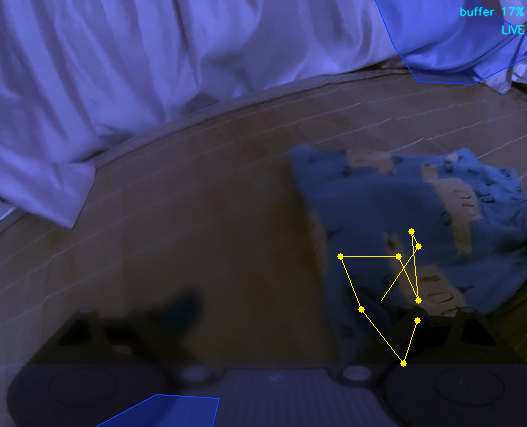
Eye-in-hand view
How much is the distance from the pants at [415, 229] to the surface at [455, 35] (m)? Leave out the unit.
0.529
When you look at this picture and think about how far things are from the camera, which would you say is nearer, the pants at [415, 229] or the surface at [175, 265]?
pants at [415, 229]
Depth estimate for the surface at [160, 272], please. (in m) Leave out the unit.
0.214
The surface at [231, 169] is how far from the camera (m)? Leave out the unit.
0.299
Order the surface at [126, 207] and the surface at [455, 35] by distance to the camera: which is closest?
surface at [126, 207]
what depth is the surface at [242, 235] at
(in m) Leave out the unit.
0.229
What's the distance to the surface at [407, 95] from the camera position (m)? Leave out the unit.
0.385
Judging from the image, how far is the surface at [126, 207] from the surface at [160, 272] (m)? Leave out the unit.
0.115
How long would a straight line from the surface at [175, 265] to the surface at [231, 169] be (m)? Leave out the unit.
0.128
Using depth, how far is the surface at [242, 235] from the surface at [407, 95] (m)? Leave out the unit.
0.374
